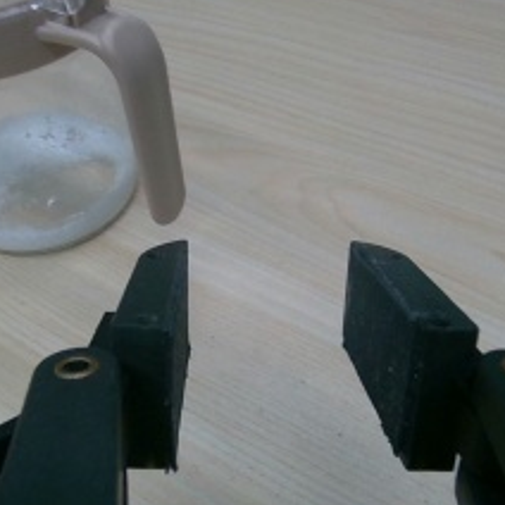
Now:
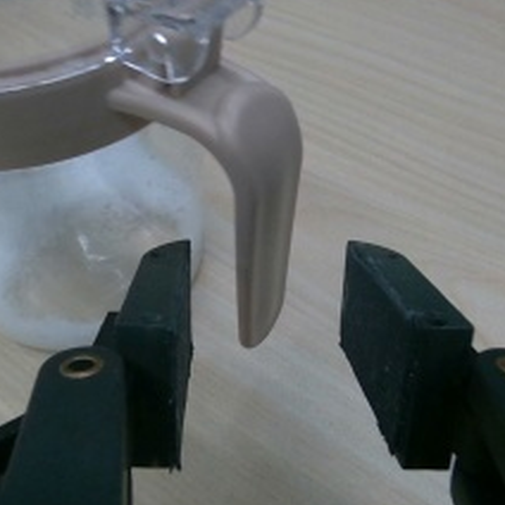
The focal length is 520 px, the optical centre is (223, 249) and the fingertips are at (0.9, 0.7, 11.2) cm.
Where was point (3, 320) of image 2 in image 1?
out of view
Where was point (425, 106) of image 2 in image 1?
[319, 73]
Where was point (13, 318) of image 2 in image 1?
out of view
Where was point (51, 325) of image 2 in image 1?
[21, 232]
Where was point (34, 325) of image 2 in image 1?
[8, 233]
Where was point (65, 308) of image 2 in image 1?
[32, 221]
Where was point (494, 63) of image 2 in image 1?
[378, 39]
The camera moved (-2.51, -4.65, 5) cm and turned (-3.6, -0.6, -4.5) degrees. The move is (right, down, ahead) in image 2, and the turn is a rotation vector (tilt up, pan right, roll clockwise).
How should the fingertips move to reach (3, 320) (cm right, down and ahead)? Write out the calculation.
Match in image 1: out of view, so can't triangulate
Depth ≈ 15.2 cm
Right of the camera = (x − centre x) × depth / focal length = (3 − 223) × 15.2 / 520 = -6.4 cm
Down from the camera = (y − centre y) × depth / focal length = (320 − 249) × 15.2 / 520 = 2.1 cm
From the fingertips = (right, down, depth) − fingertips = (-6.4, 2.1, 15.2) − (0.9, 0.7, 11.2) = (-7.3, 1.4, 4.0) cm
If I closed now, would that point be between the fingertips? no
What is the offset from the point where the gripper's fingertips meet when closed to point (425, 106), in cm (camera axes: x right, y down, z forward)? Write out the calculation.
Match in image 1: (319, 73)
Lens distortion: small
Corrected for the turn = (319, 73) rotated by (3.6, 0.6, 4.5) degrees = (342, 44)
Disparity in x = 342 − 425 = -83 px
Pixels from centre = 342 − 223 = 119 px
Depth = (focal length × move right − pixels from centre × move ahead) / disparity = (520 × (-2.51) − 119 × 5) / (-83) = (-1305.2 − 595) / (-83) = -1900.2 / (-83) = 22.9 cm
Right of the camera = (x − centre x) × depth / focal length = (425 − 223) × 22.9 / 520 = 8.9 cm
Down from the camera = (y − centre y) × depth / focal length = (106 − 249) × 22.9 / 520 = -6.3 cm
From the fingertips = (right, down, depth) − fingertips = (8.9, -6.3, 22.9) − (0.9, 0.7, 11.2) = (8.0, -7.0, 11.7) cm
If I closed now, would that point be between the fingertips? no
